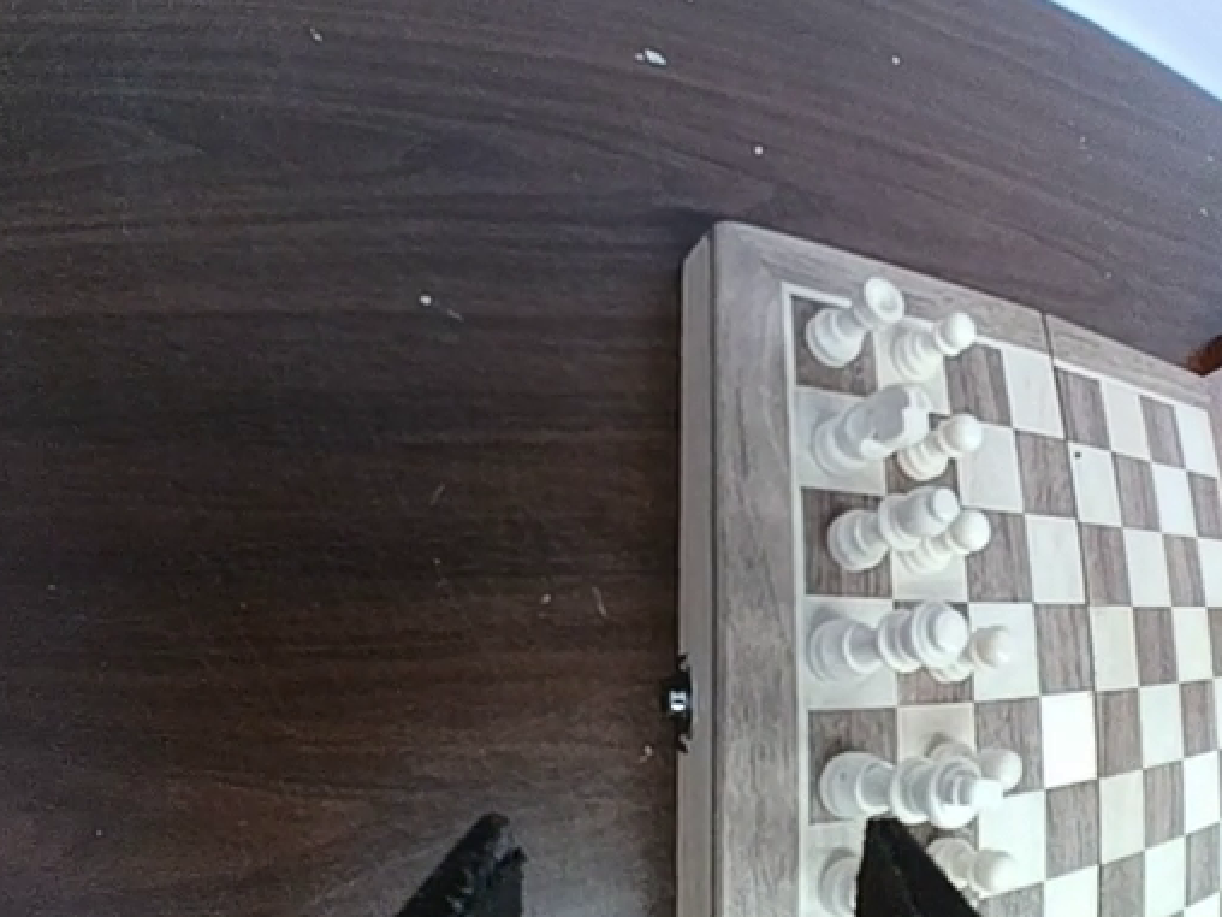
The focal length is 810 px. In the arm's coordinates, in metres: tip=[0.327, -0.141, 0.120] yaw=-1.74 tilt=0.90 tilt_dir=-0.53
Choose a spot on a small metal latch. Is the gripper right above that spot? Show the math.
Small metal latch: at (679, 684)
Spot straight below the gripper: (513, 805)
Error right in the image ≈ 0.043 m
Error up in the image ≈ 0.034 m
Image right, in the arm's axes = (cos(yaw), sin(yaw)) = (cos(-1.74), sin(-1.74)) = (-0.168, -0.986)
Image up, in the arm's axes = (-sin(yaw), cos(yaw)) = (0.986, -0.168)
Move = error right × image right + error up × image up = 0.043 × (-0.168, -0.986) + 0.034 × (0.986, -0.168) = (0.026, -0.048) m
New position = tip + move = (0.327, -0.141) + (0.026, -0.048) = (0.353, -0.189) m
Length of the move = √(0.026² + (-0.048)²) = 0.055 m
Lined up (within 0.02 m)? 0.055 ≥ 0.02, so no
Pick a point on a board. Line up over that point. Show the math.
Board: at (1112, 571)
Spot straight below the gripper: (513, 805)
Error right in the image ≈ 0.208 m
Error up in the image ≈ 0.072 m
Image right, in the arm's axes = (cos(yaw), sin(yaw)) = (cos(-1.74), sin(-1.74)) = (-0.168, -0.986)
Image up, in the arm's axes = (-sin(yaw), cos(yaw)) = (0.986, -0.168)
Move = error right × image right + error up × image up = 0.208 × (-0.168, -0.986) + 0.072 × (0.986, -0.168) = (0.036, -0.217) m
New position = tip + move = (0.327, -0.141) + (0.036, -0.217) = (0.363, -0.358) m
Length of the move = √(0.036² + (-0.217)²) = 0.220 m
Lined up already (within 0.02 m)? 0.220 ≥ 0.02, so no
